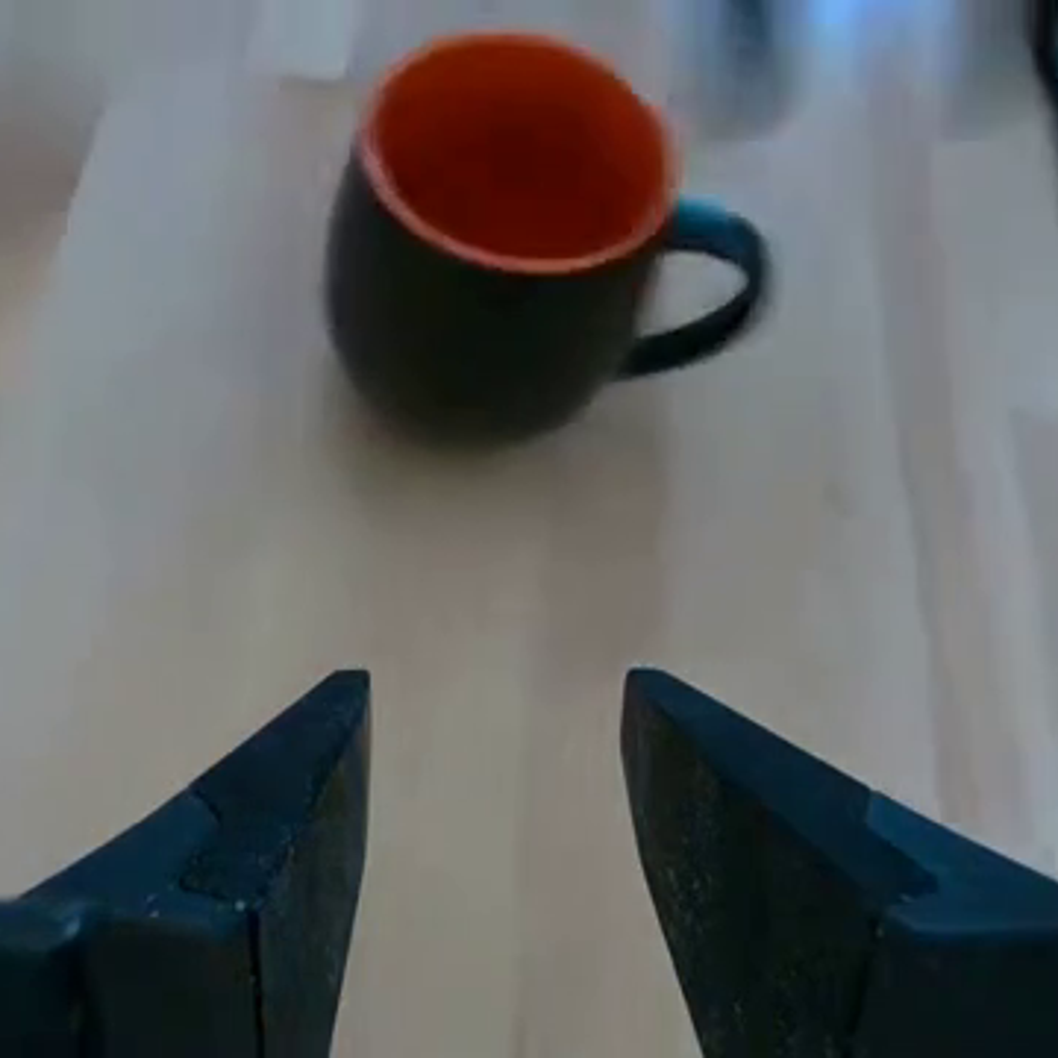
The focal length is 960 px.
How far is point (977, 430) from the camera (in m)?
0.368
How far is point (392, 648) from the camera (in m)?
0.307
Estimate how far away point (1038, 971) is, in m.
0.045
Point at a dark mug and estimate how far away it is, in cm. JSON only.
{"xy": [509, 218], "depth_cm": 30.7}
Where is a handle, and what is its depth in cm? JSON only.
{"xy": [712, 233], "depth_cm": 28.2}
